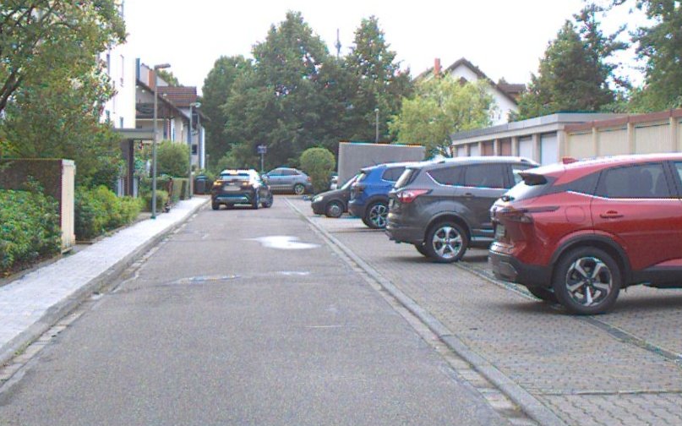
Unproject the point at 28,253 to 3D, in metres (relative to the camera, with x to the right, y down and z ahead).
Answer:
(-4.52, 0.56, 19.55)

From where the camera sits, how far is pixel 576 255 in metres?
14.8

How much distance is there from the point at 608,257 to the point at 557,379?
5.10m

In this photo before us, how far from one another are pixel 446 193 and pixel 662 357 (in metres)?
12.0

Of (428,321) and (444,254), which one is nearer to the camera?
(428,321)

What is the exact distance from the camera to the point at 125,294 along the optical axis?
16.9 m

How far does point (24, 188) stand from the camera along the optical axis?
22.3 metres

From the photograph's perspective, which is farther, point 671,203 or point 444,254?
point 444,254

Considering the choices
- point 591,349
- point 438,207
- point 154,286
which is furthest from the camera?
point 438,207

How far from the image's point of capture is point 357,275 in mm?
19389

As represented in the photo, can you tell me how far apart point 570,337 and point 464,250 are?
10.6m

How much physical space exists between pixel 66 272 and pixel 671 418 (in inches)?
478

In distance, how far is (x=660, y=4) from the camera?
5354cm

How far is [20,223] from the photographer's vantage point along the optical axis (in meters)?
17.9

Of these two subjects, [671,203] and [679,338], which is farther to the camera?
[671,203]

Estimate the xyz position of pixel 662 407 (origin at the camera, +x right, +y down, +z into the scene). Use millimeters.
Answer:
(2000, 1159, 8693)

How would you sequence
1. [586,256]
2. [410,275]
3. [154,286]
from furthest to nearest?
1. [410,275]
2. [154,286]
3. [586,256]

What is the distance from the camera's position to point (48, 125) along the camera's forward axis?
2793 cm

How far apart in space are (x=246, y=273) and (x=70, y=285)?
309 centimetres

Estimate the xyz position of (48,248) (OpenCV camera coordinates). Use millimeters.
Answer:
(-4619, 546, 21380)

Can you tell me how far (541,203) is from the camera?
49.0 feet

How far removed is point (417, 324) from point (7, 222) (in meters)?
6.20

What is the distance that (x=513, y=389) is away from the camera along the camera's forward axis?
9568 mm
